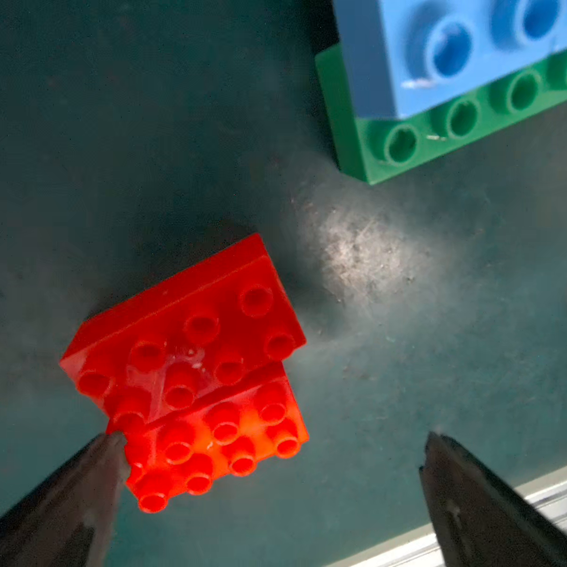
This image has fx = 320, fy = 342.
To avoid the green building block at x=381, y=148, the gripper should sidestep left.
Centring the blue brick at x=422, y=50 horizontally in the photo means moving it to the left.
